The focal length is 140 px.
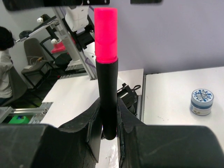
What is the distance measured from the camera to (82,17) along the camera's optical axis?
394 mm

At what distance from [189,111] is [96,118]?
0.50 meters

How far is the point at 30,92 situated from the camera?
94.54 inches

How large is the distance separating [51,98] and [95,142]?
815 millimetres

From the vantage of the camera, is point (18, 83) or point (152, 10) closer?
point (152, 10)

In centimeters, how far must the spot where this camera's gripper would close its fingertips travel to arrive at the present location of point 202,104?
40.8

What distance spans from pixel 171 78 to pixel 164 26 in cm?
23.8

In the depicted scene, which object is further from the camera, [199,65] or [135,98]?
[199,65]

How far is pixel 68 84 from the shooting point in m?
0.88

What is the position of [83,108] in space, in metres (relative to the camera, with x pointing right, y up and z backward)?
(-0.155, -0.126, -0.674)

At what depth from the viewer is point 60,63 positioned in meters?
1.62

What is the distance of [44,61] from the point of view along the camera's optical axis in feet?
8.01

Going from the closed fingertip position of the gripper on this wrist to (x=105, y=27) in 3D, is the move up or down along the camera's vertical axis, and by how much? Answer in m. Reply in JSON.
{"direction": "up", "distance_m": 0.053}

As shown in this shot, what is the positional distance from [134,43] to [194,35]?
26.3 centimetres

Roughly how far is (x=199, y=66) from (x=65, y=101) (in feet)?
2.37

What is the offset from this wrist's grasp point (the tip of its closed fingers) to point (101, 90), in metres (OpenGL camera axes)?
(-0.005, 0.013, 0.039)

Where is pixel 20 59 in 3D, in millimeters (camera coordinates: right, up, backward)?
(-1637, 397, -2344)

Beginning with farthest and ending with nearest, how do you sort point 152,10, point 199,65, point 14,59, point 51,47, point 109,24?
point 14,59 → point 51,47 → point 199,65 → point 152,10 → point 109,24

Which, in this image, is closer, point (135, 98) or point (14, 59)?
point (135, 98)

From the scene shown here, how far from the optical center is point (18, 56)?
7.552ft

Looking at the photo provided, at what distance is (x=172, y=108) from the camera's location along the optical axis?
0.53 m

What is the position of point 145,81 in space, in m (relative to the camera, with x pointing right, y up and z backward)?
(0.152, 0.006, -0.689)

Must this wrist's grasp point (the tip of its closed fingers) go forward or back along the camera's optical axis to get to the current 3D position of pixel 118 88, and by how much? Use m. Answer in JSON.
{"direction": "forward", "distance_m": 0.315}

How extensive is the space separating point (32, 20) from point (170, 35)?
7.376 ft

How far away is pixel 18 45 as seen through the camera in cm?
231.8

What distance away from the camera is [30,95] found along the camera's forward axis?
8.216 ft

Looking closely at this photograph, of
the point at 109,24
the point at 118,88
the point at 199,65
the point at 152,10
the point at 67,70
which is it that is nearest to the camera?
the point at 109,24
